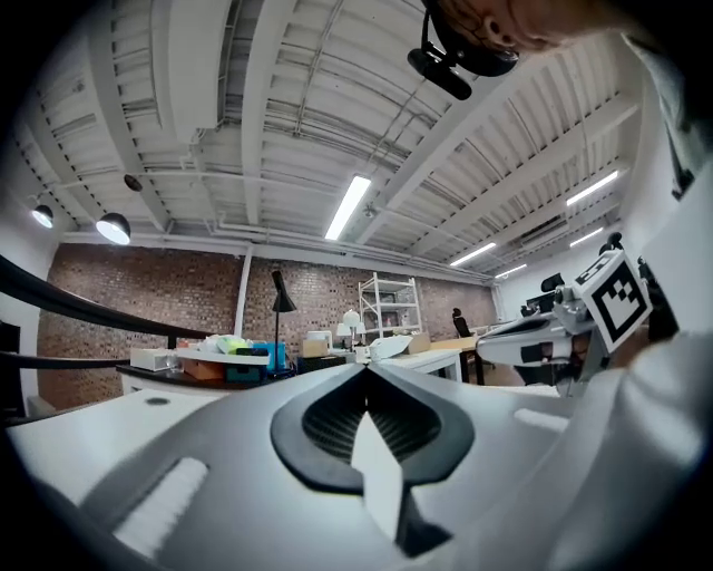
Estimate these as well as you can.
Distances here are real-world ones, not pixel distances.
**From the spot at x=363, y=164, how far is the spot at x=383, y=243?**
That's roughly 203.1 cm.

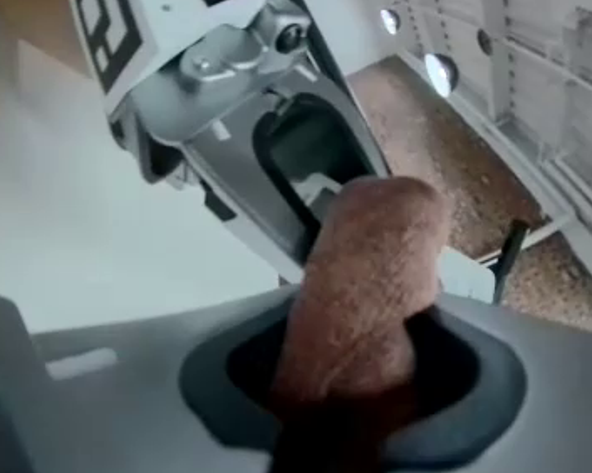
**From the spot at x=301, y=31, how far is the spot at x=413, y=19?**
That's roughly 677.9 cm.

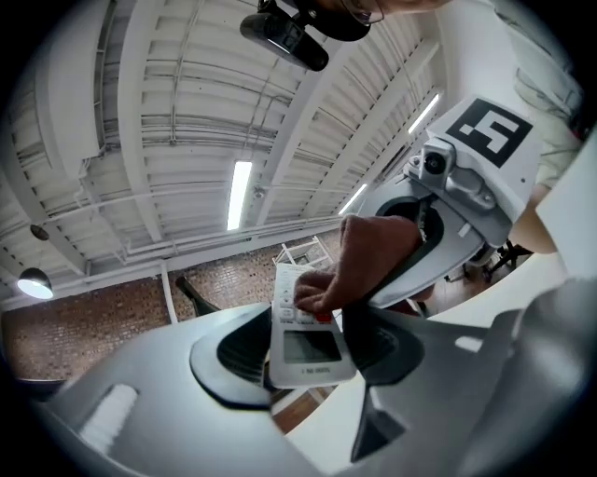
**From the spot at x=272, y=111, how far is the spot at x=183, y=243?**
That's roughly 249.8 cm.

